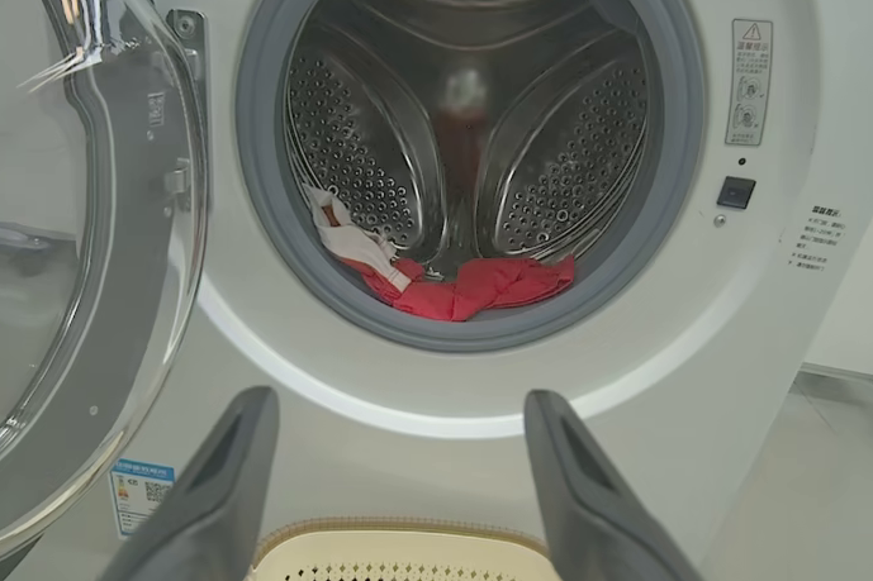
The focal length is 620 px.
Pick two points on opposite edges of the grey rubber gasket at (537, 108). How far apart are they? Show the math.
Physical size ≈ 30.6 cm
Endpoints: (235, 108), (703, 108)
Apparent size = 703 − 235 = 468 px
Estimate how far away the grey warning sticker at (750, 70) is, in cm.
36.5
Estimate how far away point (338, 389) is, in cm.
48.5
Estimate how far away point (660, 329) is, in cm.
44.8
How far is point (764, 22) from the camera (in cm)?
35.5
